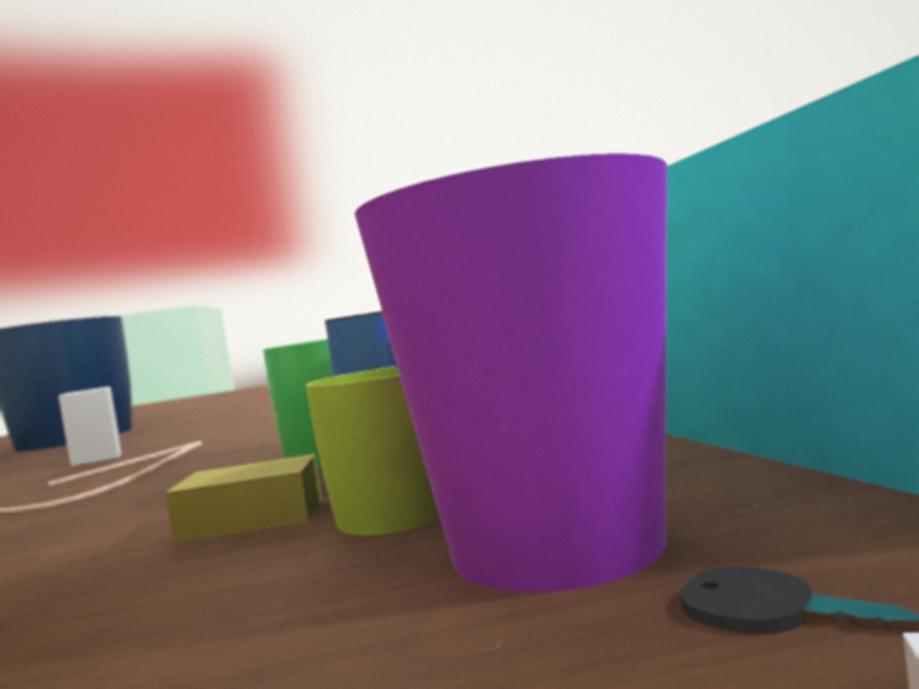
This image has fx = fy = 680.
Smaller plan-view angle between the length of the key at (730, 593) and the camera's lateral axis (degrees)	39
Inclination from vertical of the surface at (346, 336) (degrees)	1
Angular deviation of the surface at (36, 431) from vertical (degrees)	8
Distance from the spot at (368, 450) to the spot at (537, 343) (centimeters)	9
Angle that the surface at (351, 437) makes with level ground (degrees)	87
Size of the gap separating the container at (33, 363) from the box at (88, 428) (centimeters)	15
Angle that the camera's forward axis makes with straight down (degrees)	87
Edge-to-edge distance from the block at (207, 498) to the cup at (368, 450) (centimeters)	1
